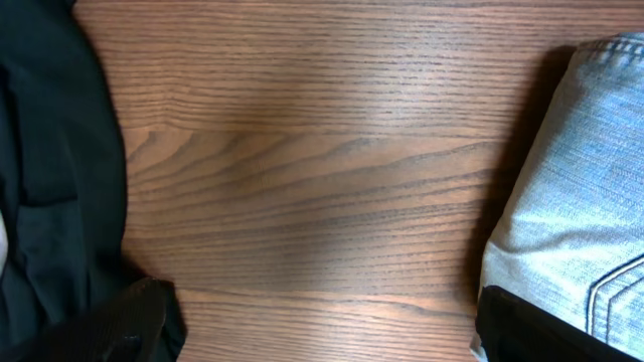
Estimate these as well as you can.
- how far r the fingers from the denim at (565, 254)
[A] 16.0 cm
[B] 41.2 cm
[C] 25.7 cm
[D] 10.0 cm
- A
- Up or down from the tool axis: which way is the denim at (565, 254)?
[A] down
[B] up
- A
